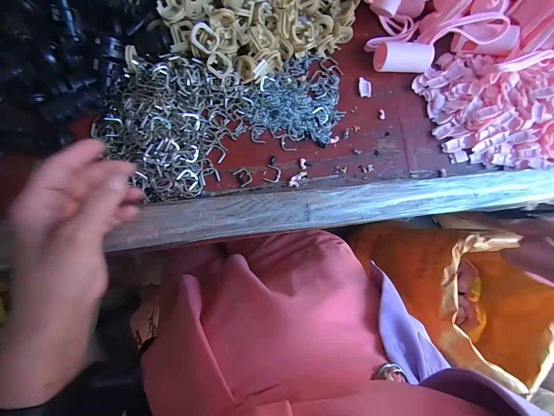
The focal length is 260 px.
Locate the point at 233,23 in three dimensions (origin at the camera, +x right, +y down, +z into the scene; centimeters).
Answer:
(-4.5, -18.8, 26.3)

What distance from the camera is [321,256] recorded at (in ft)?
1.16

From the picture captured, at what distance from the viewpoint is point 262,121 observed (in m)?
0.29

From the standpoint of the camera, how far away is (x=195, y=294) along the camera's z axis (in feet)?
1.08

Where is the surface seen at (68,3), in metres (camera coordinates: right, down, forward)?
(-0.206, -0.202, 0.255)

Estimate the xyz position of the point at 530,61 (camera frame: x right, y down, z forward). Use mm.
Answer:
(295, -171, 300)

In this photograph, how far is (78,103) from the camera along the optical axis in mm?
254

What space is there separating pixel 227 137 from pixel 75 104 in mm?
148

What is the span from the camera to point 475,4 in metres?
0.30

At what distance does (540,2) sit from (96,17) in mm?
497

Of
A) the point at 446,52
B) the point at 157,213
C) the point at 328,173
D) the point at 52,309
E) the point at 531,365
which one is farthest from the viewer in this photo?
the point at 531,365

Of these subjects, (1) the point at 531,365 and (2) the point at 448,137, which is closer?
(2) the point at 448,137

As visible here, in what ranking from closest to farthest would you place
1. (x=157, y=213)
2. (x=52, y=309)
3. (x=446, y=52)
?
(x=52, y=309) < (x=157, y=213) < (x=446, y=52)

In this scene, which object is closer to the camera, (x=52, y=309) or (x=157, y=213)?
(x=52, y=309)

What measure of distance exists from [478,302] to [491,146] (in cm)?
71.7

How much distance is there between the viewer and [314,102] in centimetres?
30.4

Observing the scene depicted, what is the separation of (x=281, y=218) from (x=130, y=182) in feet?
0.52

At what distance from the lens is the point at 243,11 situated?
26.5cm

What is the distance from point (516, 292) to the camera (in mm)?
709

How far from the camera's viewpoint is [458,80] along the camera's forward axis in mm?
326

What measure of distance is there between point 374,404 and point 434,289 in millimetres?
459

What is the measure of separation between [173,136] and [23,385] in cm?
21.6
